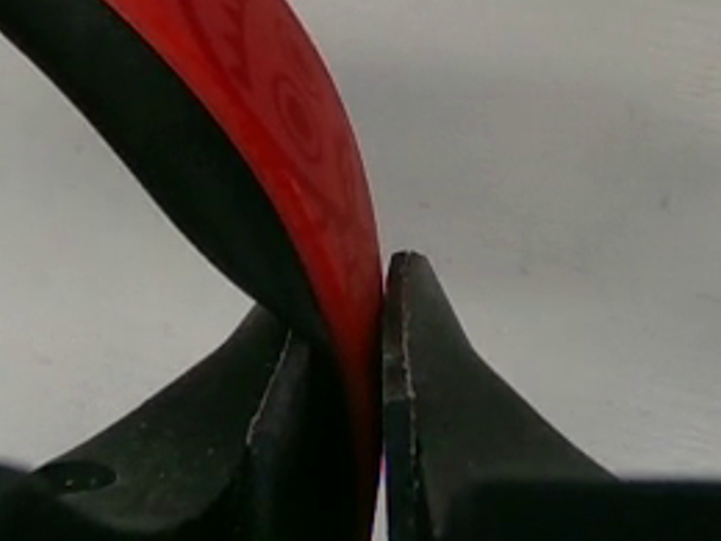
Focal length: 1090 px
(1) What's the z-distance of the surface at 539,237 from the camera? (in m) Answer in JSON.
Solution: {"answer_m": 0.335}
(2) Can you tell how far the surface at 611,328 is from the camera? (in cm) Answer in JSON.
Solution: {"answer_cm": 32.7}
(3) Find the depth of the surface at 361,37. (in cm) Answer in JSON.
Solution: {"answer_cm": 35.7}
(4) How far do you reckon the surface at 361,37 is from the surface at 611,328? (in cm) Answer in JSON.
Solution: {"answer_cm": 12.5}
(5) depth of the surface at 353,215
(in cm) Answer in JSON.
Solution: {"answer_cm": 11.4}
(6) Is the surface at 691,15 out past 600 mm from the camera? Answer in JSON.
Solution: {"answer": false}
